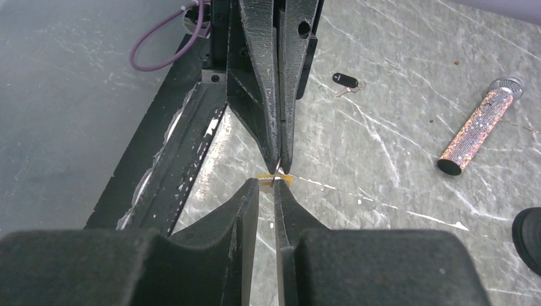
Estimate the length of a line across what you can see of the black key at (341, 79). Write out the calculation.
Actual span ~ 5.0 cm
Opposite edges: (332, 76), (358, 84)
Span in the image = sqrt((358 - 332)**2 + (84 - 76)**2) = 27 px
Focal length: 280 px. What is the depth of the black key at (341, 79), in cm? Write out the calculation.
Depth = focal length * actual span / span in the image = 280 * 5.0 / 27 = 51.9 cm
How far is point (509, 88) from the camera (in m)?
0.482
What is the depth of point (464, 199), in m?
0.449
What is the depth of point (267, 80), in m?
0.151
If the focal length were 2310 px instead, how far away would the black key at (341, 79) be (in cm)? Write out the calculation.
Depth = focal length * actual span / span in the image = 2310 * 5.0 / 27 = 427.8 cm
